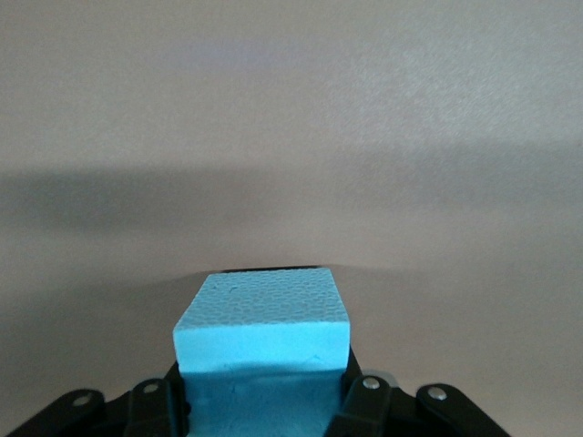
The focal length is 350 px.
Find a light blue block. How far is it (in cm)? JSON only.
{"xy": [261, 337], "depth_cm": 11.7}
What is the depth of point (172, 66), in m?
0.157
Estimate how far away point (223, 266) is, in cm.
17.5
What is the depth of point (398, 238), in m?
0.175
